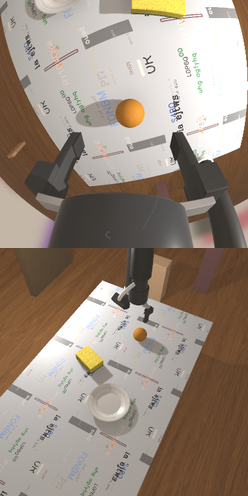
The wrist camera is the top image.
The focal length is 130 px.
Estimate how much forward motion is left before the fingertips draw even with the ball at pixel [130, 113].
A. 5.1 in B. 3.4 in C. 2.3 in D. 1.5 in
A
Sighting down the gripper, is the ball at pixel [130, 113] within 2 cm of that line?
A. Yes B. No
B
